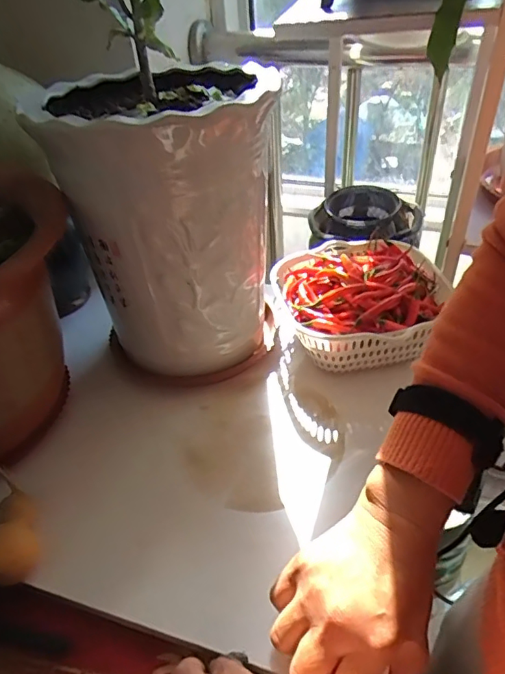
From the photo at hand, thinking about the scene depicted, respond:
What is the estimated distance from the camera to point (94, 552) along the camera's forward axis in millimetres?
428

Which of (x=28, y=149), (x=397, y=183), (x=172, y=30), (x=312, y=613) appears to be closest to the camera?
(x=312, y=613)

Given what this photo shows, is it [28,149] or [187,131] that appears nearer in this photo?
[187,131]

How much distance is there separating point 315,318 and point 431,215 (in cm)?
46.7

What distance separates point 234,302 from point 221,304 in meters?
0.017

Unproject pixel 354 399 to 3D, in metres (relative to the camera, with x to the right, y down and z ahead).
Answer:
(0.110, 0.067, 0.547)

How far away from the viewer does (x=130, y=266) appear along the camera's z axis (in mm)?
481

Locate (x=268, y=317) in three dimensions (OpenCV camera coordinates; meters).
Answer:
(0.020, -0.026, 0.653)

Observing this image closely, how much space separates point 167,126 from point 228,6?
0.510 metres

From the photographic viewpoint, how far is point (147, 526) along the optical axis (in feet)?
1.478

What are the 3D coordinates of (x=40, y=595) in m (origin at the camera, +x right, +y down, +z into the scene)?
(-0.169, 0.206, 0.403)

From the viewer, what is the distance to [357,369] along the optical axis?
22.19 inches

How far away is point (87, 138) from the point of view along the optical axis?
381 millimetres

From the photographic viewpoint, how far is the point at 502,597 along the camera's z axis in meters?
0.288

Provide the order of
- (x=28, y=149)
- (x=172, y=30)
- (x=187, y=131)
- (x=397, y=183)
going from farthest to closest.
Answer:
(x=397, y=183) > (x=172, y=30) > (x=28, y=149) > (x=187, y=131)

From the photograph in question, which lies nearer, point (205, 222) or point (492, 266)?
point (492, 266)

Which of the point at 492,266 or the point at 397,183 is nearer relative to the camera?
the point at 492,266

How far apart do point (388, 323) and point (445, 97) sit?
16.78 inches

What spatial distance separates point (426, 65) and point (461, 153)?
0.219 meters

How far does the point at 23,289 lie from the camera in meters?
0.391

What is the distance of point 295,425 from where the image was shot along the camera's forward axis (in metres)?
0.529

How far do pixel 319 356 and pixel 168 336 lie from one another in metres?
0.162

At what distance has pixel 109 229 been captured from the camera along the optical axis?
1.513ft
